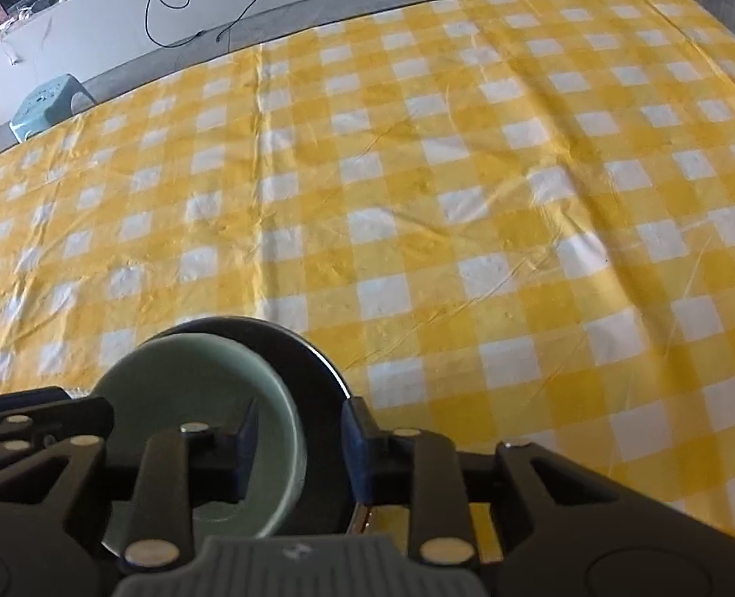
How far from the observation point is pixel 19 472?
0.066 meters

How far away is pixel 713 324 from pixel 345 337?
23.5cm

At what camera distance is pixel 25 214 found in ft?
1.428

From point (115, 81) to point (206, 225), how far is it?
1.354m

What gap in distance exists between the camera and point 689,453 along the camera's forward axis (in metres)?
0.227

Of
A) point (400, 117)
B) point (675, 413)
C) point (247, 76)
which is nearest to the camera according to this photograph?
point (675, 413)

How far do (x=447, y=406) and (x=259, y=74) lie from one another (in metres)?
0.379

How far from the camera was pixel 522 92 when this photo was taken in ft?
1.258

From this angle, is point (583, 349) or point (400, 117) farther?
point (400, 117)

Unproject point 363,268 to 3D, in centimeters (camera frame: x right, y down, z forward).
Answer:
(-0.3, -1.9, 32.4)

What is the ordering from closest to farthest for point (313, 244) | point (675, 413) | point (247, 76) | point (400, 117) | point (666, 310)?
1. point (675, 413)
2. point (666, 310)
3. point (313, 244)
4. point (400, 117)
5. point (247, 76)

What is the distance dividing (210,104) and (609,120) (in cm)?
36.8

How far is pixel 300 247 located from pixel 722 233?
0.304 meters

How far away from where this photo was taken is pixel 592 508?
6.6 centimetres

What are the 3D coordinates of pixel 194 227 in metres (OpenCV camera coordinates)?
(-0.134, -0.056, 0.371)

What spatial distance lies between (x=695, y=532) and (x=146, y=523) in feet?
0.262

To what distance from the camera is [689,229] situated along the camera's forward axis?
0.964 ft

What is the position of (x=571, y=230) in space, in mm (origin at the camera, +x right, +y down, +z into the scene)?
(135, -43, 310)

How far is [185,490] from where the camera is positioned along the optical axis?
70 mm

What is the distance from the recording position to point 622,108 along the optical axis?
0.358 m

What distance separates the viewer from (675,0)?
1.430 ft

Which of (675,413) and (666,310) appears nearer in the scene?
(675,413)

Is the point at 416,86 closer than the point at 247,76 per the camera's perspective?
Yes
